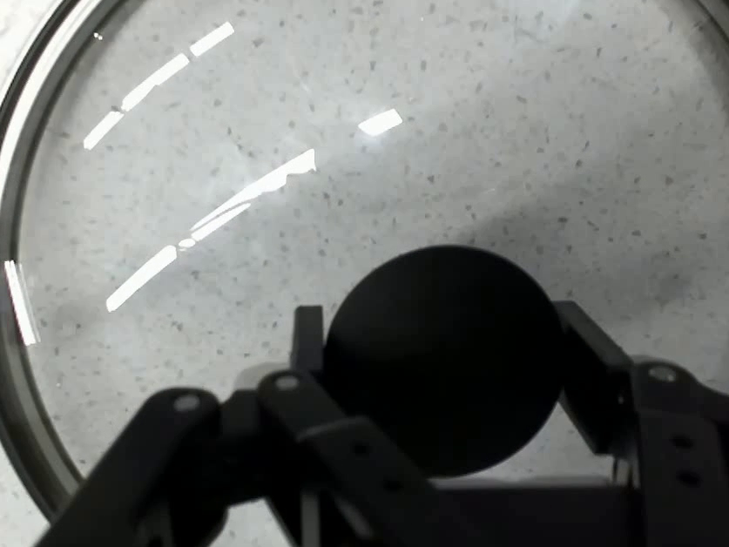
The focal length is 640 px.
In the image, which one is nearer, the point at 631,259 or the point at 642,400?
the point at 642,400

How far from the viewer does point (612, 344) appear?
147 mm

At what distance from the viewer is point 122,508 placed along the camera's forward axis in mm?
88

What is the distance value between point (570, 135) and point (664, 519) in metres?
0.166

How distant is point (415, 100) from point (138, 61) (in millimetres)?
91

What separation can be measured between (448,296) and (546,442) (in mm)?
130

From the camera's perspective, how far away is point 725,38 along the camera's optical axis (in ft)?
0.718

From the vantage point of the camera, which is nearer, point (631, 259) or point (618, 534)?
point (618, 534)

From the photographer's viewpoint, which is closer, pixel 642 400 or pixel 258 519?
pixel 642 400

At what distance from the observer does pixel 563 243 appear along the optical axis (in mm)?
234

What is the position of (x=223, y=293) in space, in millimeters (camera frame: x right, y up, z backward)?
(-51, -7, -224)

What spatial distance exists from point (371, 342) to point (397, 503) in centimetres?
7.0

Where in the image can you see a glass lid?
[279, 122]

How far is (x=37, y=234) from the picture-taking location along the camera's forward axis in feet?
0.692

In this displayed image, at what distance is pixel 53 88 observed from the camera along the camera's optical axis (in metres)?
0.194

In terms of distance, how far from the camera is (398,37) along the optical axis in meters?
0.208

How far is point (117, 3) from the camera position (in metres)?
0.193

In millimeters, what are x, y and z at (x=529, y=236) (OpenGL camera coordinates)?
(59, 13, -232)
